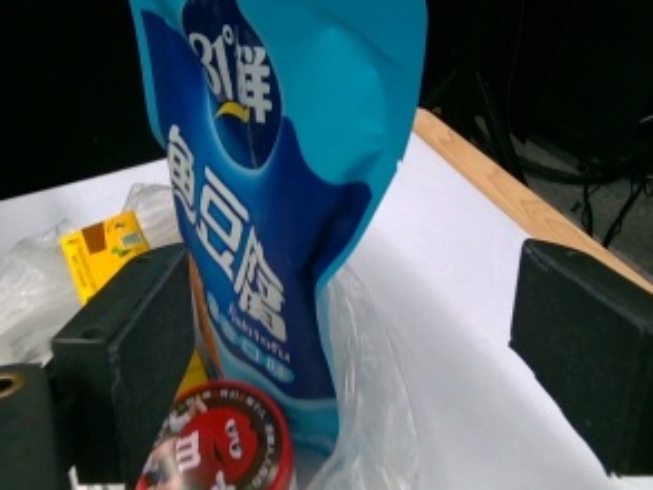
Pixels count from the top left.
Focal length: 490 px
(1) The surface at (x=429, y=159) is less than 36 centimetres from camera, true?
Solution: No.
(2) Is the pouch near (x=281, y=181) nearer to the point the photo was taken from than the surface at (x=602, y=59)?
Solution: Yes.
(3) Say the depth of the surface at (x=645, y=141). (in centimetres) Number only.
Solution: 149.6
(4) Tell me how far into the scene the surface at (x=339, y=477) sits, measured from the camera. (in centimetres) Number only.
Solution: 20.0
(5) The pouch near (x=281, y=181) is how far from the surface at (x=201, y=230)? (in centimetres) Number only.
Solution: 7.8
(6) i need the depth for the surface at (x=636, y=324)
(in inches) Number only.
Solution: 2.7
